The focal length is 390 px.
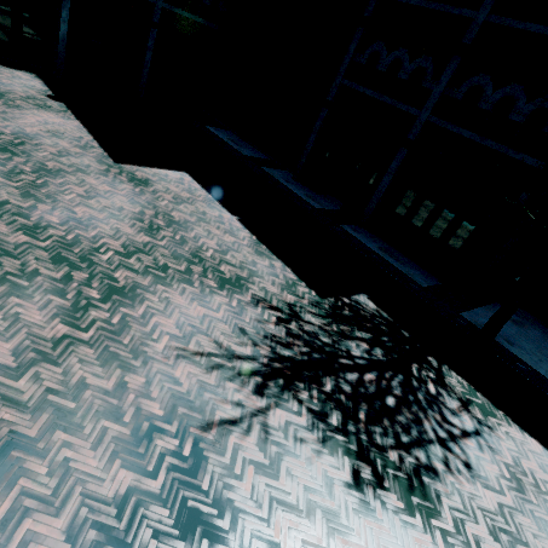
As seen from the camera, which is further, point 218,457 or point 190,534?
point 218,457

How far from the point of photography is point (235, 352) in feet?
21.6

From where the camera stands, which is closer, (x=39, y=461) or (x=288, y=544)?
(x=39, y=461)

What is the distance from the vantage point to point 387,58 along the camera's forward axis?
14.4m

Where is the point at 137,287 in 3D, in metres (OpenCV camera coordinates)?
(-2.56, 0.26, 6.98)

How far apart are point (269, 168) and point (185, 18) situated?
9160mm

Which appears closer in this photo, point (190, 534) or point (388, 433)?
point (190, 534)

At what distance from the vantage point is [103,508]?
3706 millimetres

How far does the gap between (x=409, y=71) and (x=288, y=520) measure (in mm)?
14089

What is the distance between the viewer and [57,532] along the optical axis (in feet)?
11.0

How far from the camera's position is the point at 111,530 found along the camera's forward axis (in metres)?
3.58

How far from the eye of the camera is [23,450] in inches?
151

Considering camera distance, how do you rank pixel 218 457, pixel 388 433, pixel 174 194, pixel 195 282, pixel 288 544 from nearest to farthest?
pixel 288 544 → pixel 218 457 → pixel 388 433 → pixel 195 282 → pixel 174 194

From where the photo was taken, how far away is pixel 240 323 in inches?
289

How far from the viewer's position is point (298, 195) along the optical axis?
15783mm

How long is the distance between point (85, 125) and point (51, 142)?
2.80 metres

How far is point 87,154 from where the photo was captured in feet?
37.2

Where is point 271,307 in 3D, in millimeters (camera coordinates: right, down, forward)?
(-82, 742, 8254)

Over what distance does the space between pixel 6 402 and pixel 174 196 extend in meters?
7.99

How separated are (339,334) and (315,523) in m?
4.31

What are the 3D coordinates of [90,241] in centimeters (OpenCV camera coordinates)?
(-377, -66, 760)

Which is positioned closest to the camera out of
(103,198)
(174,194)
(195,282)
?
(195,282)

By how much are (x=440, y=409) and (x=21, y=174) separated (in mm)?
10474
